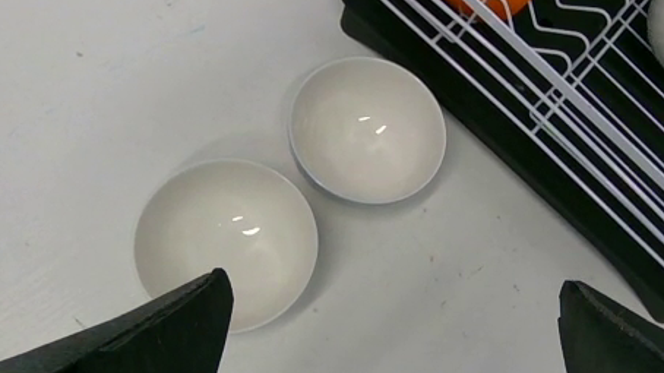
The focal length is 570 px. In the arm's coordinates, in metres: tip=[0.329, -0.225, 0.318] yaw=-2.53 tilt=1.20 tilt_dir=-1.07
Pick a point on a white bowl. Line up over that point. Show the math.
White bowl: pixel (231, 214)
Where the gripper would land: (302, 362)
Offset right in the image ≈ -0.059 m
Offset up in the image ≈ 0.100 m
Image right, in the arm's axes = (cos(yaw), sin(yaw)) = (cos(-2.53), sin(-2.53)) = (-0.819, -0.574)
Image up, in the arm's axes = (-sin(yaw), cos(yaw)) = (0.574, -0.819)
Move = offset right × image right + offset up × image up = -0.059 × (-0.819, -0.574) + 0.100 × (0.574, -0.819) = (0.106, -0.048) m
New position = tip + move = (0.329, -0.225) + (0.106, -0.048) = (0.435, -0.273) m
Distance to move = √(0.106² + (-0.048)²) = 0.116 m
Lined up to begin with (within 0.02 m)? 0.116 ≥ 0.02, so no
